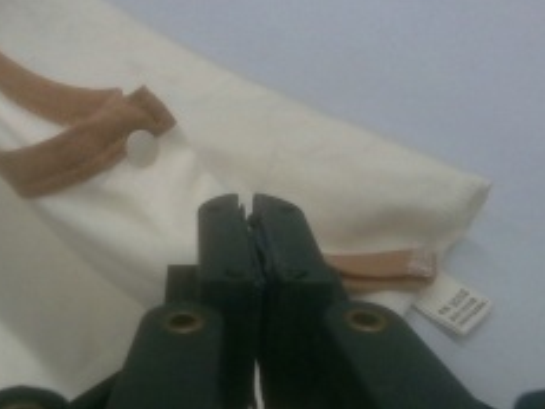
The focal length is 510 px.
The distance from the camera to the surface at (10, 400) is 5.3 cm.
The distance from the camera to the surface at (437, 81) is 27.7 cm.
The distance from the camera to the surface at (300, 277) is 8.0 cm.
